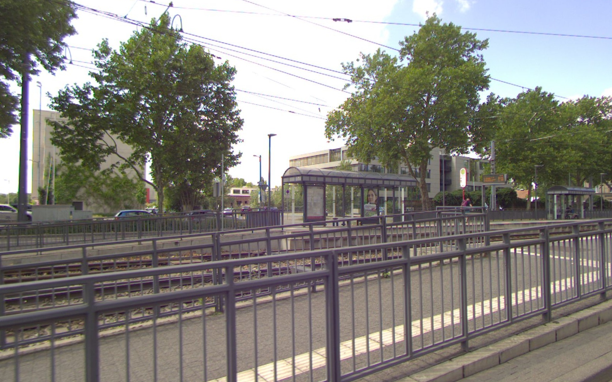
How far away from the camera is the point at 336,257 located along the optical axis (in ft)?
36.2

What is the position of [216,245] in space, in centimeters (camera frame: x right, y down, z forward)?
(-323, 187, 1341)

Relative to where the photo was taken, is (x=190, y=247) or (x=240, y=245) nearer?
(x=190, y=247)

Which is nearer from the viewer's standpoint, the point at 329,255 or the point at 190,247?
the point at 329,255

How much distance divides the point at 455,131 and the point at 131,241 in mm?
33370

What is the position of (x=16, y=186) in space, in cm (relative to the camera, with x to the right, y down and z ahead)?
(-1609, -23, 2021)

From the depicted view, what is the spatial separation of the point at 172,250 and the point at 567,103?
225 ft

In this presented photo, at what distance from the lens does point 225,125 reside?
79.9 feet

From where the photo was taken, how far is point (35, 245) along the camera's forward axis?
10.7m

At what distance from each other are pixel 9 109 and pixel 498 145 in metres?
52.3

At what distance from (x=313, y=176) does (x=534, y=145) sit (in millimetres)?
40687

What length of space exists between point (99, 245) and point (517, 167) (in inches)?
2000

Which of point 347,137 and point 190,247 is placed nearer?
point 190,247

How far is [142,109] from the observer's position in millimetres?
25005

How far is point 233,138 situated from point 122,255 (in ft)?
52.6

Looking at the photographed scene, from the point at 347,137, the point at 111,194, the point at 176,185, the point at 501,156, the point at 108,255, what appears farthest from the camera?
the point at 111,194

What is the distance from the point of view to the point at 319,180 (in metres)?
21.2

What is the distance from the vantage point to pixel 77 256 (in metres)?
9.92

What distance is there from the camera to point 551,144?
2103 inches

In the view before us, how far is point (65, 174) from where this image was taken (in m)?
55.6

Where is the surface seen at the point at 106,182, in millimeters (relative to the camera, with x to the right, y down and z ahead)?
(-31786, -1259, 58997)

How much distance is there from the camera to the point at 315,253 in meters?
12.2

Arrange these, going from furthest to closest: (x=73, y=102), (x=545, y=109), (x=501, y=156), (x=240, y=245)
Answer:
(x=501, y=156) > (x=545, y=109) > (x=73, y=102) > (x=240, y=245)
